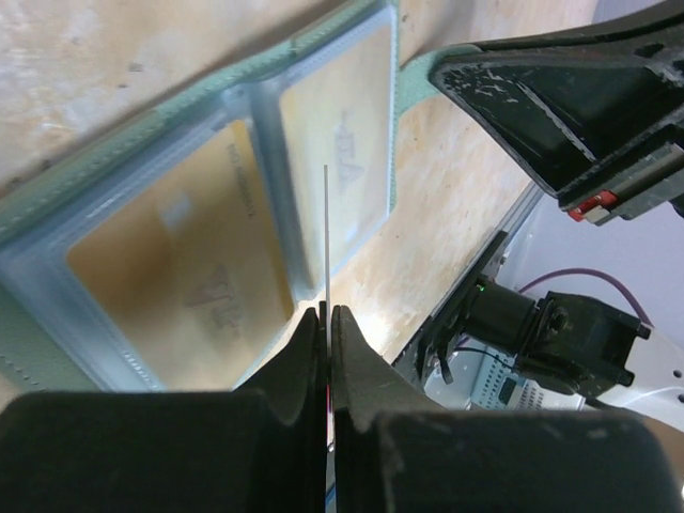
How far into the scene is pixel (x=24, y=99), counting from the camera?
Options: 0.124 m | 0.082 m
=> 0.082 m
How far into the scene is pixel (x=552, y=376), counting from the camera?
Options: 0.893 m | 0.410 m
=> 0.410 m
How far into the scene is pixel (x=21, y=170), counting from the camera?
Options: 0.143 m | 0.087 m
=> 0.087 m
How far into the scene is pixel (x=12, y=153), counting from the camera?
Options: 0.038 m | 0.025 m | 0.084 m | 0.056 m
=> 0.084 m
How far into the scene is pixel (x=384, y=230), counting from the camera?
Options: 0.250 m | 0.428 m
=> 0.250 m
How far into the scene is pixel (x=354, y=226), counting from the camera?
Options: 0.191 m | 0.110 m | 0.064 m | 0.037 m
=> 0.191 m
